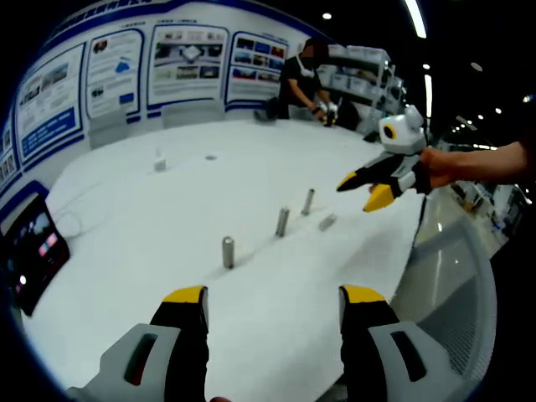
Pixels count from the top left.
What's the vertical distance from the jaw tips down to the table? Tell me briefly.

The tips are 10.9 cm up.

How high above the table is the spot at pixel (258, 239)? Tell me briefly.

It's 0.0 cm up.

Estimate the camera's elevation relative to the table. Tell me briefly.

It's 22.3 cm up.

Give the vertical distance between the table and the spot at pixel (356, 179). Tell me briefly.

Its height is 10.9 cm.

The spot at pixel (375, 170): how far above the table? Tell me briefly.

Its height is 13.5 cm.

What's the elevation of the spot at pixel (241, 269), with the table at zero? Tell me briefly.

Its height is 0.0 cm.

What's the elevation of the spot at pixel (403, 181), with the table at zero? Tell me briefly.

It's 16.4 cm up.

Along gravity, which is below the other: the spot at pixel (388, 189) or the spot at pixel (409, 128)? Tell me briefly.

It's the spot at pixel (388, 189).

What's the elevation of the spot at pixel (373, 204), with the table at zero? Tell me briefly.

It's 13.1 cm up.

